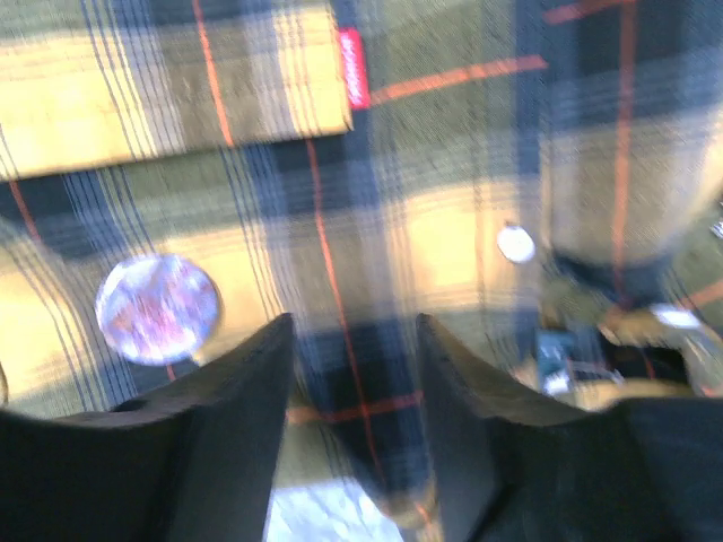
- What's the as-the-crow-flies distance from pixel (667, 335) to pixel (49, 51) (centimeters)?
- 22 centimeters
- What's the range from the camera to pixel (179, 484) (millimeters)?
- 62 millimeters
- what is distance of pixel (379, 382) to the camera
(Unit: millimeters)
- 200 millimeters
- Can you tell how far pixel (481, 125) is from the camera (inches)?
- 6 inches
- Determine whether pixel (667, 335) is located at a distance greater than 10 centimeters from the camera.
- Yes
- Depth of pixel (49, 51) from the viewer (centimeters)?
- 13 centimeters
